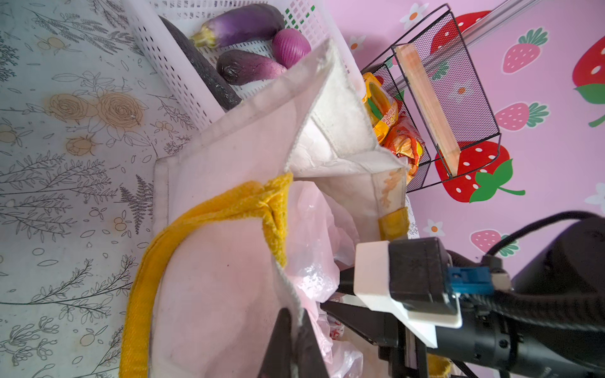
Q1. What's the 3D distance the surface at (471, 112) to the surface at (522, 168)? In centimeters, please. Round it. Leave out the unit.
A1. 19

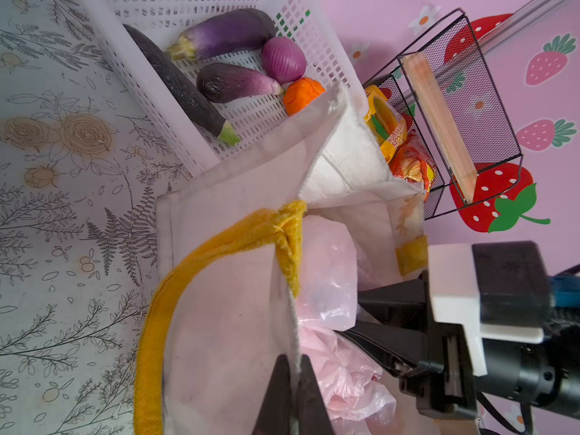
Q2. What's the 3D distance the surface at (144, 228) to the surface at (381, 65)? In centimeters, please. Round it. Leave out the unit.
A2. 66

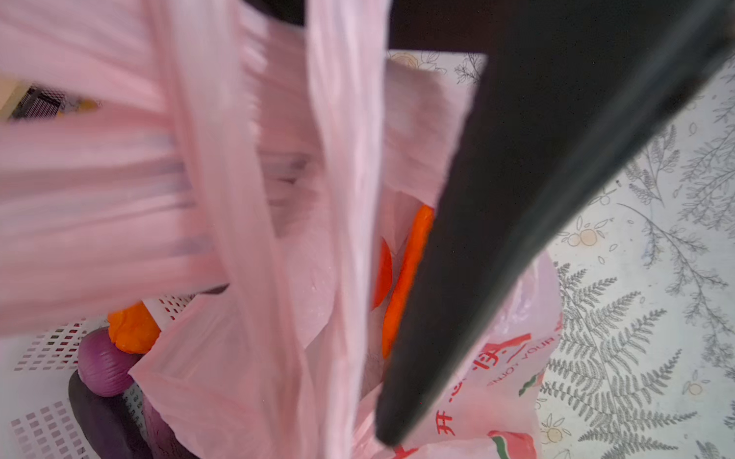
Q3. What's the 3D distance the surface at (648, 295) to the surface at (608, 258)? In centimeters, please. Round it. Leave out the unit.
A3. 4

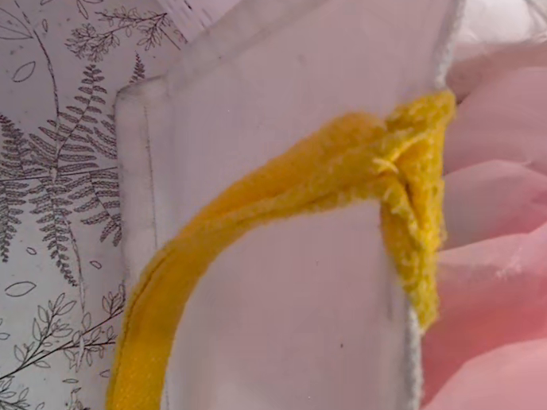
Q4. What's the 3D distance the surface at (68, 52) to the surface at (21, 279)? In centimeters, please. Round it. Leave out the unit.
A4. 10

